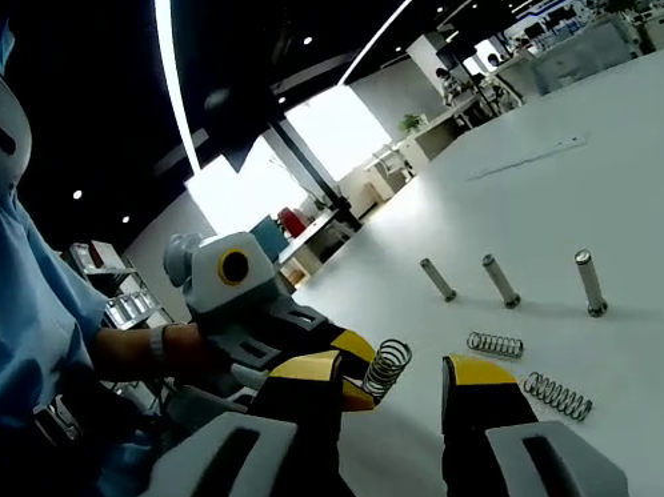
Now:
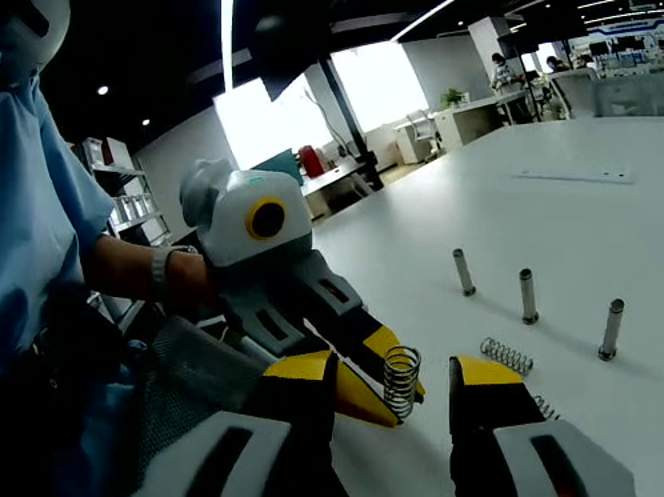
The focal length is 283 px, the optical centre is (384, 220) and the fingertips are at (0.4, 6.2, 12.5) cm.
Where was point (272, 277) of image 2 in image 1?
[249, 317]
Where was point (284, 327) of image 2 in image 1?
[264, 348]
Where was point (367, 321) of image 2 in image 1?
[333, 329]
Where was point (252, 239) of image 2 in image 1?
[226, 285]
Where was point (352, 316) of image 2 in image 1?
[320, 329]
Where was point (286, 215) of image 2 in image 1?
[248, 260]
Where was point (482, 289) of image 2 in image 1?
[461, 291]
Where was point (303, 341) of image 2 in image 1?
[280, 355]
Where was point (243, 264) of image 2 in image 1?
[222, 308]
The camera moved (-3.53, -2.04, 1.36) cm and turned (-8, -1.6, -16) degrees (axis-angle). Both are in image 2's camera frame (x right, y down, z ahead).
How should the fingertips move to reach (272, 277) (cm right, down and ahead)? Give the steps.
In image 1: (249, 317)
Lens distortion: too large to triangulate
Estimated depth ≈ 18.4 cm
Right of the camera ≈ -7.8 cm
Down from the camera ≈ 4.0 cm
Offset = (right, down, depth) - fingertips = (-7.8, 4.0, 18.4) - (0.4, 6.2, 12.5) = (-8.2, -2.2, 5.9) cm
Between the fingers? no
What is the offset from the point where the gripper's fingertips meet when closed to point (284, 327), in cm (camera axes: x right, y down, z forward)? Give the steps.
In image 1: (264, 348)
Lens distortion: too large to triangulate
Estimated depth ≈ 14.8 cm
Right of the camera ≈ -5.7 cm
Down from the camera ≈ 6.2 cm
Offset = (right, down, depth) - fingertips = (-5.7, 6.2, 14.8) - (0.4, 6.2, 12.5) = (-6.1, 0.0, 2.3) cm
Between the fingers? no
